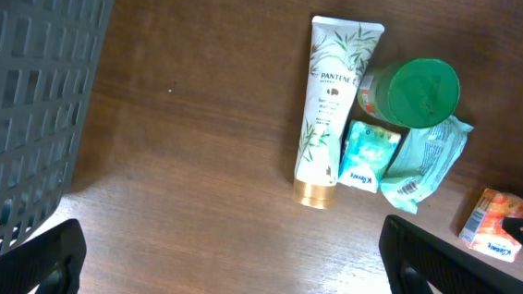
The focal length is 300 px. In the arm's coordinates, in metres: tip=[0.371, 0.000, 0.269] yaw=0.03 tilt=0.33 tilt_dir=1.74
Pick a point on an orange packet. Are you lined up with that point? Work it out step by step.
Orange packet: pixel (485, 238)
Where the gripper would land: (244, 125)
Gap right in the image ≈ 0.290 m
Gap up in the image ≈ -0.127 m
Image right, in the arm's axes = (cos(yaw), sin(yaw)) = (cos(0.03), sin(0.03)) = (1.000, 0.030)
Image up, in the arm's axes = (-sin(yaw), cos(yaw)) = (-0.030, 1.000)
Move = gap right × image right + gap up × image up = 0.290 × (1.000, 0.030) + (-0.127) × (-0.030, 1.000) = (0.294, -0.118) m
Goal = tip + move = (0.371, 0.000) + (0.294, -0.118) = (0.665, -0.118) m
Distance to move = √(0.294² + (-0.118)²) = 0.317 m
Lined up (within 0.02 m)? 0.317 ≥ 0.02, so no
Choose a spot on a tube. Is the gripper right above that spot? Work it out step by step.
Tube: pixel (346, 39)
Where the gripper would land: (244, 125)
Gap right in the image ≈ 0.109 m
Gap up in the image ≈ 0.101 m
Image right, in the arm's axes = (cos(yaw), sin(yaw)) = (cos(0.03), sin(0.03)) = (1.000, 0.030)
Image up, in the arm's axes = (-sin(yaw), cos(yaw)) = (-0.030, 1.000)
Move = gap right × image right + gap up × image up = 0.109 × (1.000, 0.030) + 0.101 × (-0.030, 1.000) = (0.106, 0.104) m
Goal = tip + move = (0.371, 0.000) + (0.106, 0.104) = (0.477, 0.104) m
Distance to move = √(0.106² + 0.104²) = 0.148 m
Lined up (within 0.02 m)? 0.148 ≥ 0.02, so no
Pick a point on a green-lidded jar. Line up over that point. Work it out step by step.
Green-lidded jar: pixel (409, 91)
Where the gripper would land: (244, 125)
Gap right in the image ≈ 0.152 m
Gap up in the image ≈ 0.045 m
Image right, in the arm's axes = (cos(yaw), sin(yaw)) = (cos(0.03), sin(0.03)) = (1.000, 0.030)
Image up, in the arm's axes = (-sin(yaw), cos(yaw)) = (-0.030, 1.000)
Move = gap right × image right + gap up × image up = 0.152 × (1.000, 0.030) + 0.045 × (-0.030, 1.000) = (0.151, 0.050) m
Goal = tip + move = (0.371, 0.000) + (0.151, 0.050) = (0.522, 0.050) m
Distance to move = √(0.151² + 0.050²) = 0.159 m
Lined up already (within 0.02 m)? 0.159 ≥ 0.02, so no
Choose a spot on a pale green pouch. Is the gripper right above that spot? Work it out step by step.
Pale green pouch: pixel (431, 149)
Where the gripper would land: (244, 125)
Gap right in the image ≈ 0.209 m
Gap up in the image ≈ -0.018 m
Image right, in the arm's axes = (cos(yaw), sin(yaw)) = (cos(0.03), sin(0.03)) = (1.000, 0.030)
Image up, in the arm's axes = (-sin(yaw), cos(yaw)) = (-0.030, 1.000)
Move = gap right × image right + gap up × image up = 0.209 × (1.000, 0.030) + (-0.018) × (-0.030, 1.000) = (0.210, -0.012) m
Goal = tip + move = (0.371, 0.000) + (0.210, -0.012) = (0.581, -0.012) m
Distance to move = √(0.210² + (-0.012)²) = 0.210 m
Lined up (within 0.02 m)? 0.210 ≥ 0.02, so no
